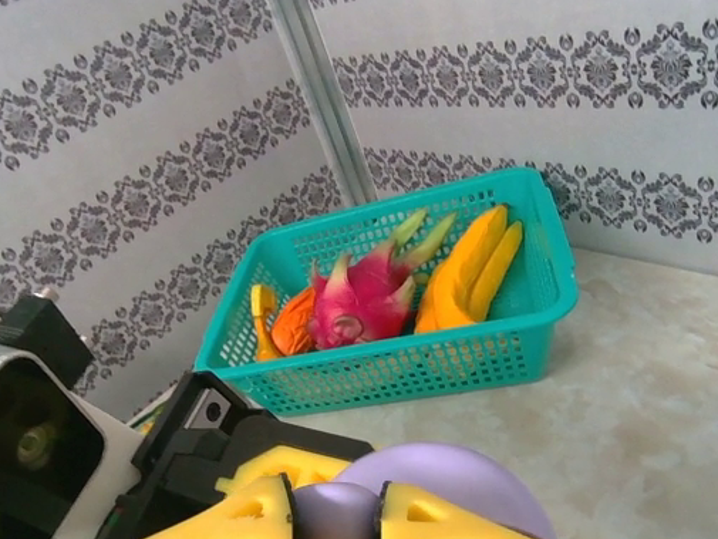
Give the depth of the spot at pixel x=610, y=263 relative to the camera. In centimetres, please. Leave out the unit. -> 61.5
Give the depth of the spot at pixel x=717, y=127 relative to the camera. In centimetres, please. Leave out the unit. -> 47.8
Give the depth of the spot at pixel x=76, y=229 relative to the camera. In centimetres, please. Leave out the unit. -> 63.8
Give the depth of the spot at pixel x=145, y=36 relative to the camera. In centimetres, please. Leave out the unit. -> 64.6
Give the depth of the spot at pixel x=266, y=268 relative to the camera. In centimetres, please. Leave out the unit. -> 69.4
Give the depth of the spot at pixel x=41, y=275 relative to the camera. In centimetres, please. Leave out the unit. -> 62.1
